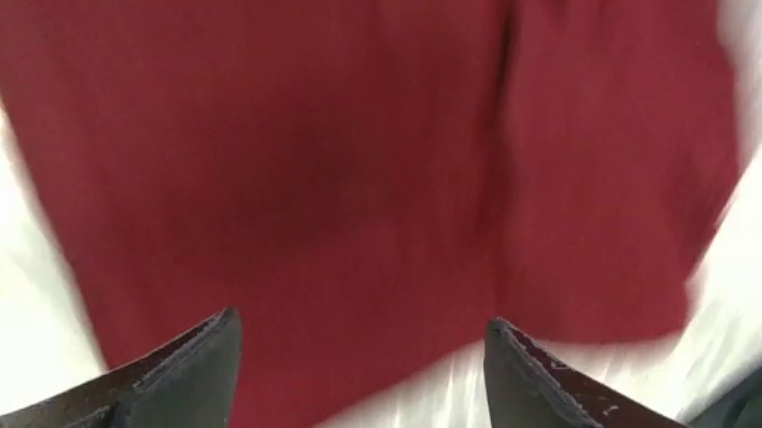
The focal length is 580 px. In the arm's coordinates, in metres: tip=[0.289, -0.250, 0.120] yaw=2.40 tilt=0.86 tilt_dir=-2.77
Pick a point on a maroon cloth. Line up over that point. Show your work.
Maroon cloth: pixel (381, 127)
Where the gripper would land: (260, 272)
Offset right in the image ≈ 0.052 m
Offset up in the image ≈ 0.060 m
Image right, in the arm's axes = (cos(yaw), sin(yaw)) = (cos(2.40), sin(2.40)) = (-0.737, 0.675)
Image up, in the arm's axes = (-sin(yaw), cos(yaw)) = (-0.675, -0.737)
Move = offset right × image right + offset up × image up = 0.052 × (-0.737, 0.675) + 0.060 × (-0.675, -0.737) = (-0.079, -0.009) m
New position = tip + move = (0.289, -0.250) + (-0.079, -0.009) = (0.210, -0.259) m
Length of the move = √((-0.079)² + (-0.009)²) = 0.080 m
Already lined up (within 0.02 m)? 0.080 ≥ 0.02, so no
